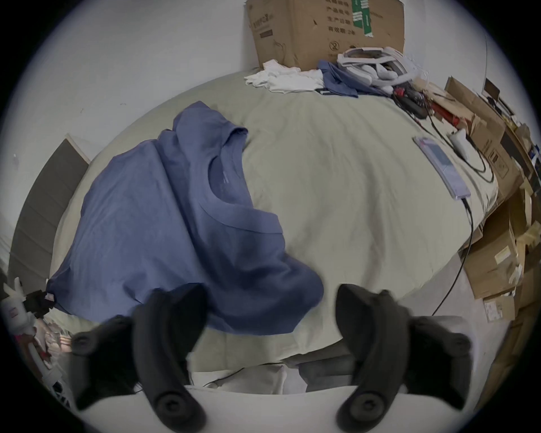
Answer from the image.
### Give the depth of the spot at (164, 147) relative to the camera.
That's 0.257 m.

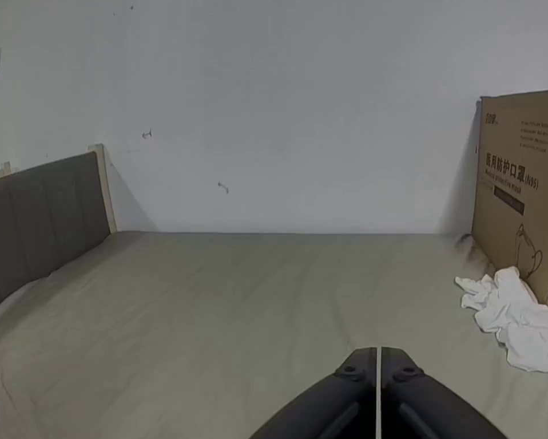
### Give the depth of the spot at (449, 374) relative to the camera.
That's 0.442 m.

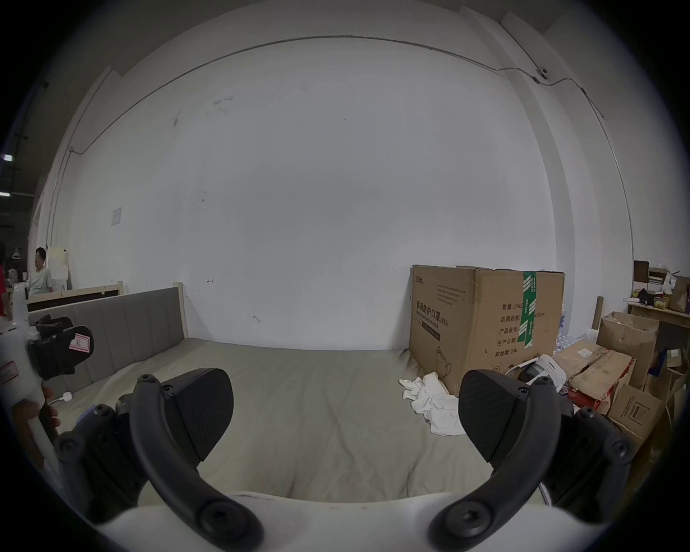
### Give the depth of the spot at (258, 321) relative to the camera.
That's 1.157 m.

